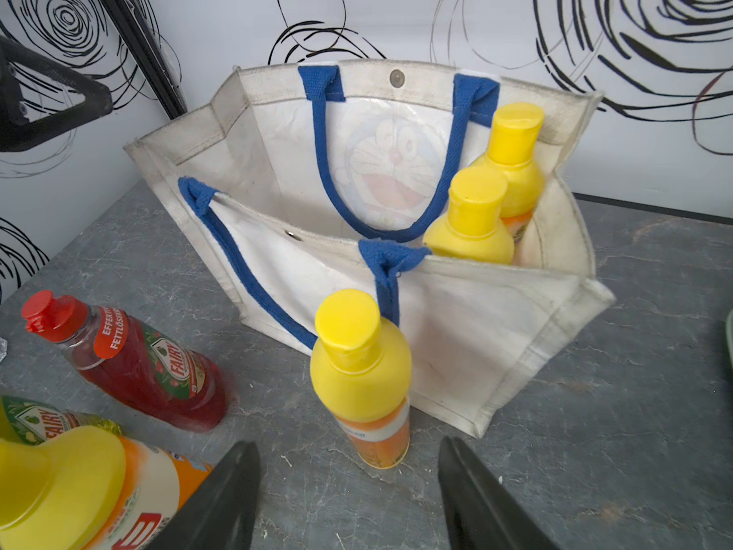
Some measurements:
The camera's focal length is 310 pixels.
Of the two objects the yellow cap seen at x=518, y=118 and the red sticker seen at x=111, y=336, the farther one from the fingertips is the red sticker.
The horizontal direction the yellow squat bottle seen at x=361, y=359 must move in the image to reach the yellow cap seen at x=518, y=118 is right.
The yellow squat bottle is the target; the vertical direction the yellow cap seen at x=518, y=118 needs to travel in the image is down.
Against the red sticker, in depth from the camera, the yellow squat bottle is closer.
